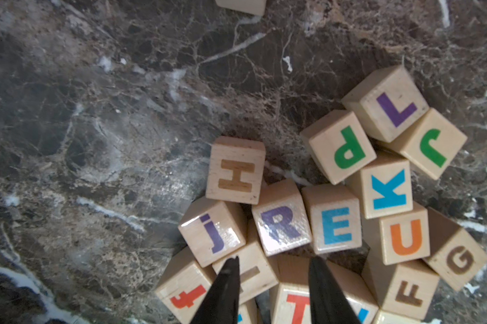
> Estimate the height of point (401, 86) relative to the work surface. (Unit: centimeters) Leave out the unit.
3.0
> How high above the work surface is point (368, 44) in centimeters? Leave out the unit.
0.0
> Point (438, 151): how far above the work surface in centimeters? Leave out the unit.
2.9
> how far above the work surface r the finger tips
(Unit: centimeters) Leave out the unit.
6.7
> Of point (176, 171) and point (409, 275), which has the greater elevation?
point (409, 275)
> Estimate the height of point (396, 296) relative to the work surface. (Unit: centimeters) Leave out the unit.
3.0
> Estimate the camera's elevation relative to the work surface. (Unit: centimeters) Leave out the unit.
15.5
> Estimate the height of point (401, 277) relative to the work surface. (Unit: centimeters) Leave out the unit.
3.0
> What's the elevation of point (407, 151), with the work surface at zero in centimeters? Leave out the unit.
2.9
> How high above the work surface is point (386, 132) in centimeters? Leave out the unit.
3.0
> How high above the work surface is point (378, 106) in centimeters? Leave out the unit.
3.0
